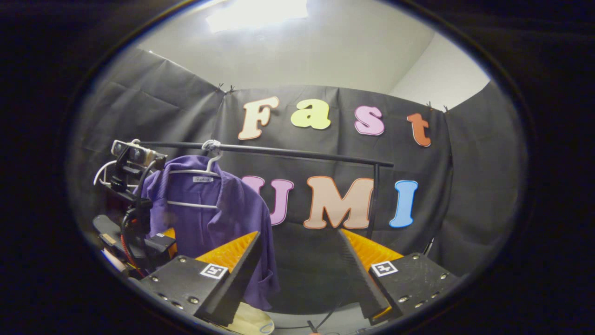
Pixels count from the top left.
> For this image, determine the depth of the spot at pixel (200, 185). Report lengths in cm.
I'd say 32.0 centimetres.
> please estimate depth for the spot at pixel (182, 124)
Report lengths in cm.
I'd say 67.9 centimetres.
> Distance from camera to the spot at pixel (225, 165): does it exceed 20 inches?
yes
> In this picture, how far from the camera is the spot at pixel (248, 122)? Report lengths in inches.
Looks like 36.0 inches.
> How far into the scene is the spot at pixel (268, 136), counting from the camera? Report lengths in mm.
Maybe 867 millimetres.
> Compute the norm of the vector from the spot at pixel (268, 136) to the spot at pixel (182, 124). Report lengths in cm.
~58.3 centimetres
